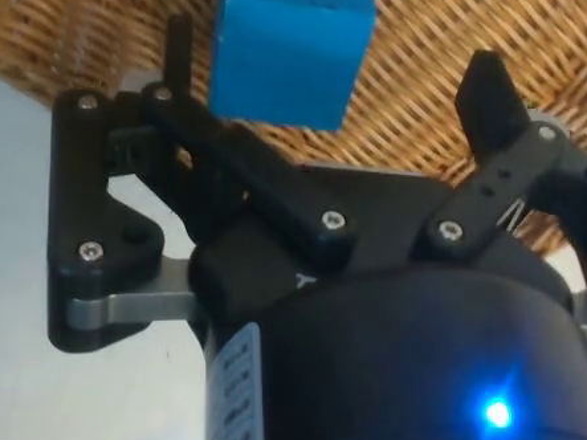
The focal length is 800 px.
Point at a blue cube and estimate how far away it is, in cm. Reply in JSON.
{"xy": [297, 4], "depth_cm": 22.8}
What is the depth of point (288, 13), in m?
0.229
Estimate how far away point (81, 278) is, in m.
0.143
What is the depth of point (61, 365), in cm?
49.4
